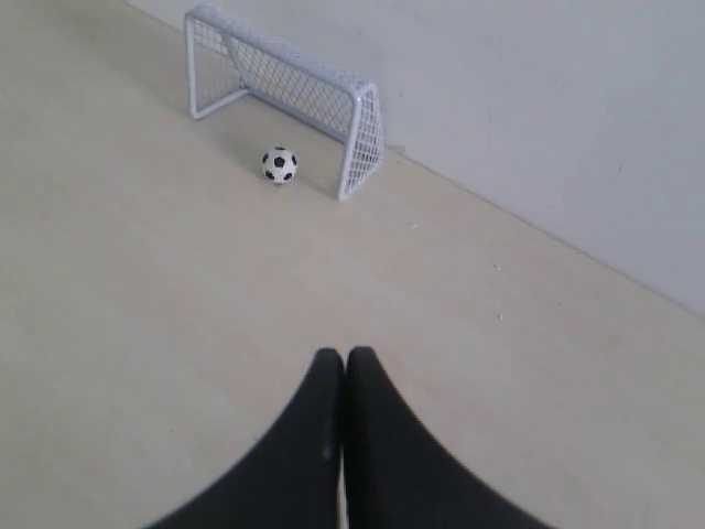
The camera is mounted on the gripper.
Q1. Range to point (559, 79) (cm)? Number only.
A1. 47.8

Q2. How far is point (29, 197) from me, looking through this camera (cm)? Number only.
A2. 49.6

Q3. Estimate how far from the lens point (635, 185) is. [cm] Number only.
A3. 49.3

Q4. Point (345, 24) or point (524, 498), which one's closer?
A4. point (524, 498)

Q5. Work out which of point (268, 306) and point (139, 36) is closer to the camera.
A5. point (268, 306)

